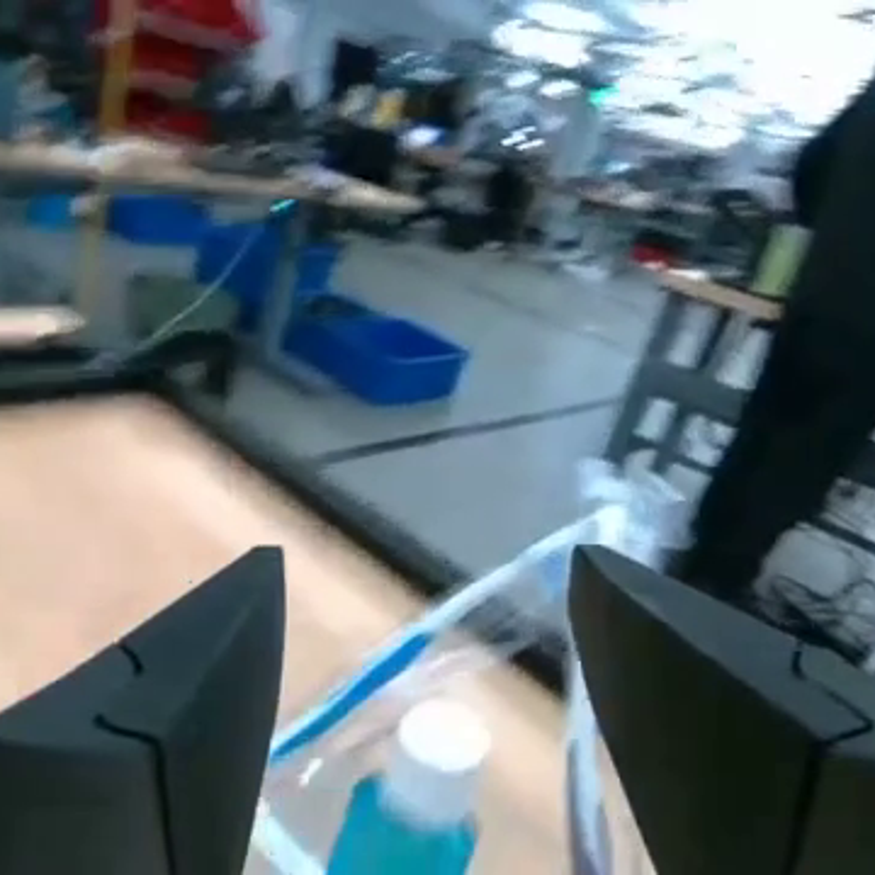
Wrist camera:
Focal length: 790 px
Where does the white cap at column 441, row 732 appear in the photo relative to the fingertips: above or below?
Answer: The white cap at column 441, row 732 appears below the fingertips in the photo.
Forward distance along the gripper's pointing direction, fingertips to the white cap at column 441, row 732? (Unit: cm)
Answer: 6.9 centimeters forward.
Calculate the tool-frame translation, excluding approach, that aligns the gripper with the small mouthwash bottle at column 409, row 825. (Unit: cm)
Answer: To line the gripper up with the small mouthwash bottle at column 409, row 825 in its own frame, it should move 0.4 centimeters to the right and 10.4 centimeters down.
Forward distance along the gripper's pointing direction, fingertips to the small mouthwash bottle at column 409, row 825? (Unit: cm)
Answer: 5.5 centimeters forward.
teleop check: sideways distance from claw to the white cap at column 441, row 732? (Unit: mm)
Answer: For the white cap at column 441, row 732: 12 millimeters to the right.
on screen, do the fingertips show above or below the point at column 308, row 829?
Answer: In the frame, the fingertips are above the point at column 308, row 829.
